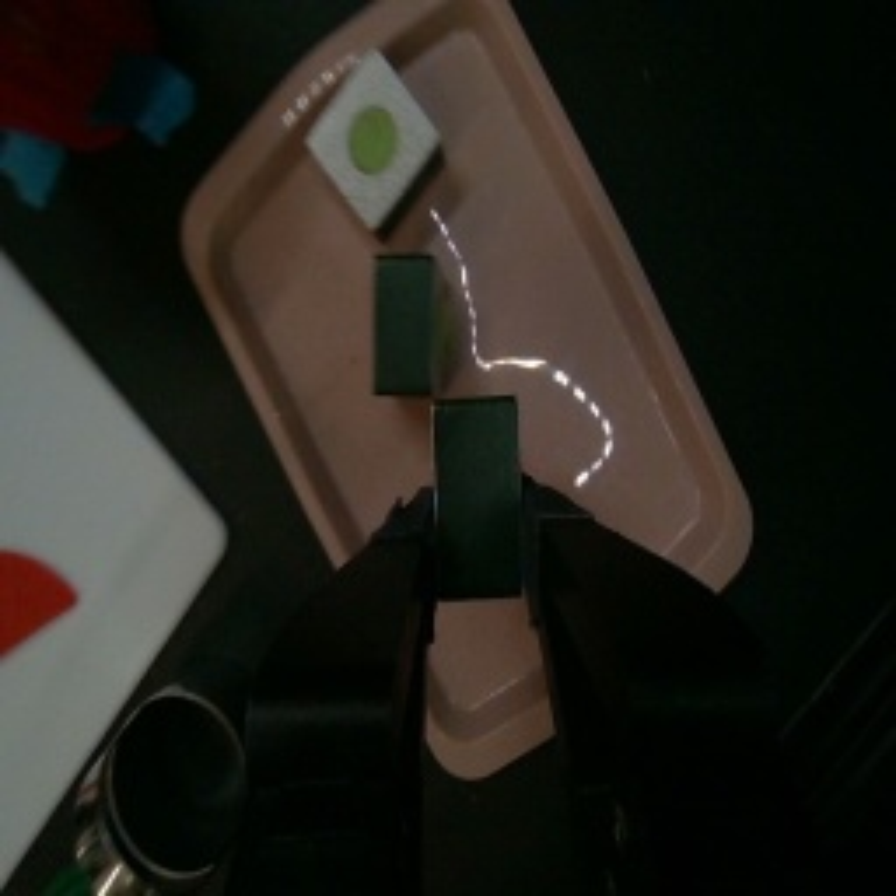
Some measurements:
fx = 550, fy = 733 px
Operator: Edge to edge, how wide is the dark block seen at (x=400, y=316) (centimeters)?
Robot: 2.0 cm.
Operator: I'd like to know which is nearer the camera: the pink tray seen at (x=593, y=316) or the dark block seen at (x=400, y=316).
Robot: The dark block.
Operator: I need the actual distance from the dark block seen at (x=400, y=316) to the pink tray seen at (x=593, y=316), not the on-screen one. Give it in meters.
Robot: 0.083 m.
